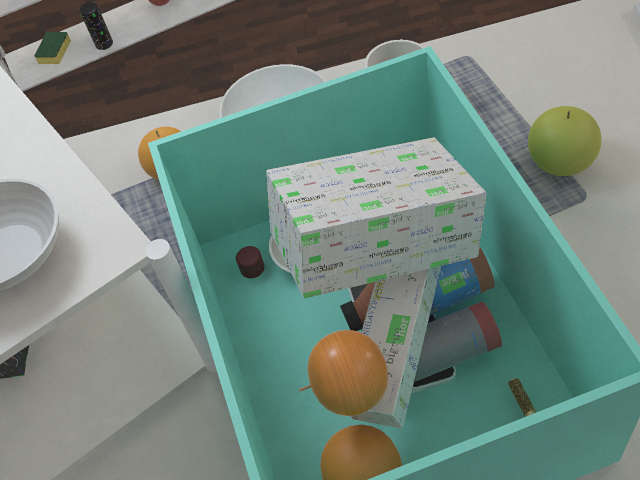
Question: In this image, which is closer: pixel (534, 32) or the box at (374, 215)?
Answer: box at (374, 215)

Question: Length of the straight line joining pixel (373, 100) and the cylinder at (250, 262)? I need it in mm. Roughly is fine. Leave out the unit.
Answer: 215

Question: How far off is the cylinder at (250, 262) from whoever took this picture? I need it in mm. Roughly is fine. Leave out the unit.
Answer: 855

Question: What is the distance between the camera and pixel (6, 464)? I need it in mm. Roughly is fine. Leave out the unit.
Answer: 778

Question: Guess how far pixel (329, 459) is from the lens. I need it in mm. Roughly is fine. Leave out the unit.
Answer: 673

Question: How far away from the viewer does pixel (273, 458) sit? I need it in mm. Roughly is fine. Leave out the unit.
Answer: 749

Question: From this vantage point, how far off is pixel (354, 62)? I need it in mm. Roughly is fine. Leave out the unit.
Answer: 1067

